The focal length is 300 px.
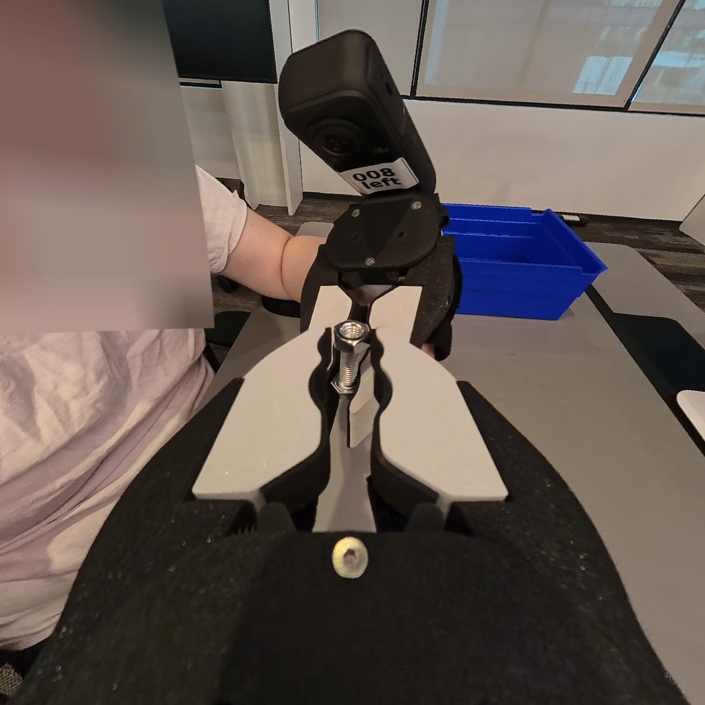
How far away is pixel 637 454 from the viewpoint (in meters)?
0.325

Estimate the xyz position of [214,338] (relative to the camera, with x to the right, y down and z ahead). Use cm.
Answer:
(-27.4, -2.8, 59.0)

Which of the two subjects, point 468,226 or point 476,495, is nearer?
point 476,495

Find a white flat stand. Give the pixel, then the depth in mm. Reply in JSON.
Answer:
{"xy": [690, 412], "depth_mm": 360}

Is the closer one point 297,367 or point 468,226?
point 297,367

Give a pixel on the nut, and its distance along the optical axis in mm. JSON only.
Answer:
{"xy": [349, 335], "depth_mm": 140}

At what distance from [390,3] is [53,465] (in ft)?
9.706

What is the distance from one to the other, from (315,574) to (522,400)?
393mm

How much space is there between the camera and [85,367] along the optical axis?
10.44 inches

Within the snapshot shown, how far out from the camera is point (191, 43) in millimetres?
1165

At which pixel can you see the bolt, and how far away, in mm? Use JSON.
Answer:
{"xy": [345, 370], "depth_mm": 152}

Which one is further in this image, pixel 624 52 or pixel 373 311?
pixel 624 52

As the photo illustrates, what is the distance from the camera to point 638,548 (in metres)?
0.264

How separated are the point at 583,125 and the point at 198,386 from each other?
10.396 feet

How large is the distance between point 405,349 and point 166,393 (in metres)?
0.341

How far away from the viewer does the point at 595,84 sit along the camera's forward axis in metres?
2.098

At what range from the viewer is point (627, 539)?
0.269 meters

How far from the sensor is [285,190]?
7.770ft

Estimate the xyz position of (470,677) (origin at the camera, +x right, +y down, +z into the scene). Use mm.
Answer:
(15, 41, 38)

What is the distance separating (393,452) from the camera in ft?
0.233
